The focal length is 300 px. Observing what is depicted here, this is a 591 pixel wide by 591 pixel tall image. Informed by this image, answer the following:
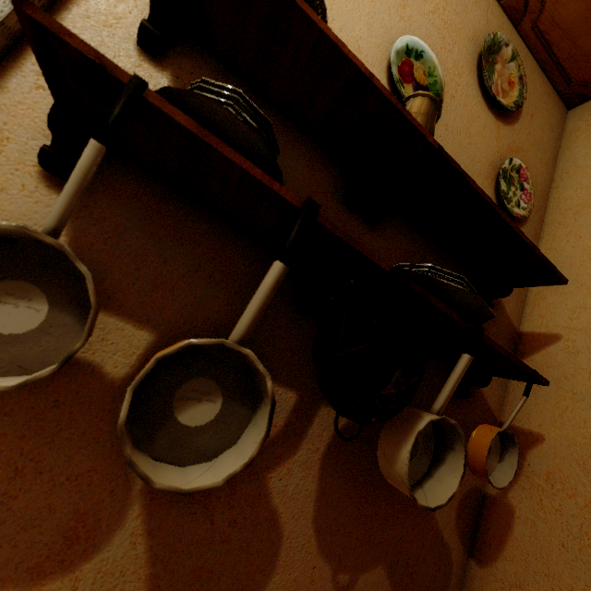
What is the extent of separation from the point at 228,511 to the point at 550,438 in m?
1.24

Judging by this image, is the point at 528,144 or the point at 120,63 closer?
the point at 120,63

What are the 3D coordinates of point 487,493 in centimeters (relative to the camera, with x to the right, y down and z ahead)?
(81, 84, 125)

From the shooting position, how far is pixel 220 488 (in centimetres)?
77

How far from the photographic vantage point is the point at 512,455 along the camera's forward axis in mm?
973

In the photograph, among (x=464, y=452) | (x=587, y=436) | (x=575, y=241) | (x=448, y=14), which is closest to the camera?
(x=464, y=452)

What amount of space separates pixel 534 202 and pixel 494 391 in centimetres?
102

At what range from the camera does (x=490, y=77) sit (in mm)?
1418

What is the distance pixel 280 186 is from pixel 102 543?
0.87 meters

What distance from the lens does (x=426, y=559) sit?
109cm

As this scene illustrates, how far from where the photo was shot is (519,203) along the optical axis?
148cm

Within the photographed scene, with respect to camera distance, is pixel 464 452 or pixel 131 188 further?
pixel 464 452

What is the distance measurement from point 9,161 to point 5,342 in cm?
40

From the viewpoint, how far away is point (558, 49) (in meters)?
1.58

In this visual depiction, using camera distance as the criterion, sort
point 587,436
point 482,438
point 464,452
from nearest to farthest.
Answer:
point 464,452
point 482,438
point 587,436

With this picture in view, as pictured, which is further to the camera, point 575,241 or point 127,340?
point 575,241

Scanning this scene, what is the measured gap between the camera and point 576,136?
5.51 feet

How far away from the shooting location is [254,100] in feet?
2.87

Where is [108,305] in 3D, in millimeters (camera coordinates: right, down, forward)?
(-433, 22, 684)

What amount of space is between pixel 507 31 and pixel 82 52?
2.05m

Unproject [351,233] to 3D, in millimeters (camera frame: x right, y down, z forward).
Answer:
(191, -213, 1011)

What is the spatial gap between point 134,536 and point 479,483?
1.31 metres

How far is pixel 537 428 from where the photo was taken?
1.21 metres
